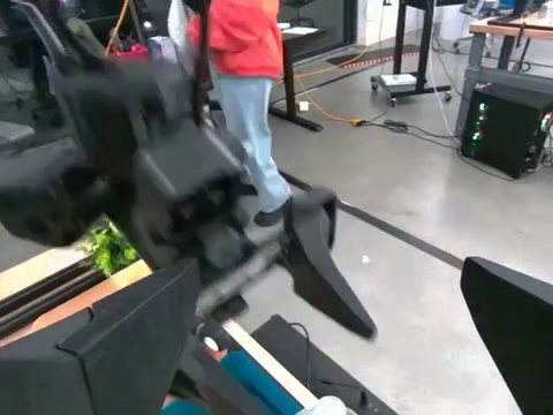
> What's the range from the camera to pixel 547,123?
Maybe 220 cm.
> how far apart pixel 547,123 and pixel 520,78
Looks like 35 cm.
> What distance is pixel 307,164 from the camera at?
The depth is 277 cm.
